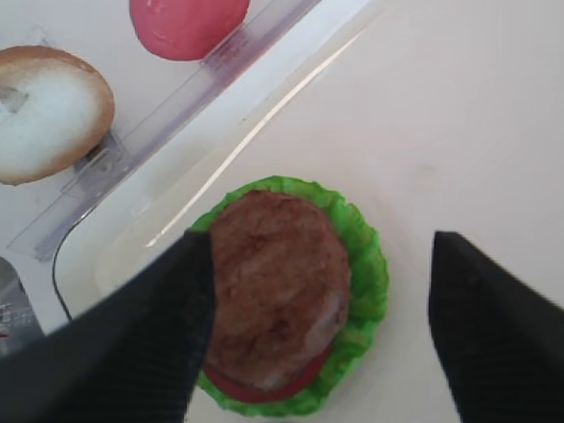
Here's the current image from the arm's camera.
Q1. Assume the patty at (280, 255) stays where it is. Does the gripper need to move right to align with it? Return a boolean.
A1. False

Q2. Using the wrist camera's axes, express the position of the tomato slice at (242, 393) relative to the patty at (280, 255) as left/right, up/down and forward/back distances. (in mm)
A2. 18 mm to the left; 65 mm down; 7 mm forward

